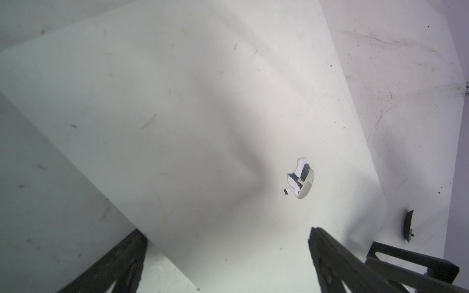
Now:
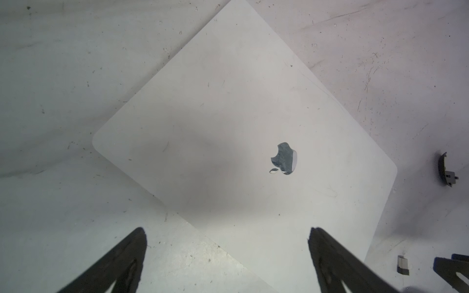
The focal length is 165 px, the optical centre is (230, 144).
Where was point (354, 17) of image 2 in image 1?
[385, 48]
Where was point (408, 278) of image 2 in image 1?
out of view
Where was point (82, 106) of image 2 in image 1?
out of view
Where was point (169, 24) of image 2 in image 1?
out of view
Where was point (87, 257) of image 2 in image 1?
out of view
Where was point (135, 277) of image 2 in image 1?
on the gripper
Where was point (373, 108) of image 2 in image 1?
[376, 147]
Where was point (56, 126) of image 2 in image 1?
out of view
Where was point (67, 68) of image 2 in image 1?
out of view
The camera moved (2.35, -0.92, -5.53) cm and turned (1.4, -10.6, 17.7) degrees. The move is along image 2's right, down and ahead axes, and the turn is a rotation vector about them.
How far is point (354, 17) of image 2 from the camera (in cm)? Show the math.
Match in image 1: (385, 48)
Lens distortion: small, but non-square pixels can throw off triangulation
Estimated depth ≈ 25.9 cm
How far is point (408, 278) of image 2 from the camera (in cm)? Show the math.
Match in image 1: out of view, so can't triangulate
Estimated depth ≈ 23.3 cm
